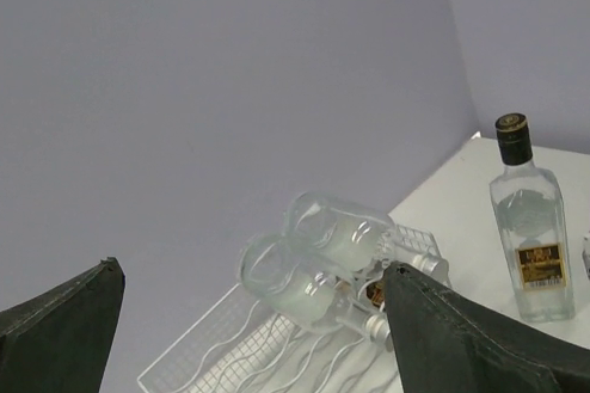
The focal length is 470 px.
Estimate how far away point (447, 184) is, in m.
0.875
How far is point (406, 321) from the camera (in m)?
0.126
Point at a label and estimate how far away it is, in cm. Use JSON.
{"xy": [540, 263], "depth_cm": 52.2}
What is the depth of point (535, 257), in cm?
51.7
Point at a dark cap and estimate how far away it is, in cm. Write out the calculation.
Location: (514, 137)
Edges: (509, 113), (518, 164)
Span in pixels = √((518 - 509)² + (164 - 113)²) = 52 px
True span ≈ 5.3 cm
Depth = focal length · true span / span in pixels = 470 · 5.3 / 52 = 47.9 cm
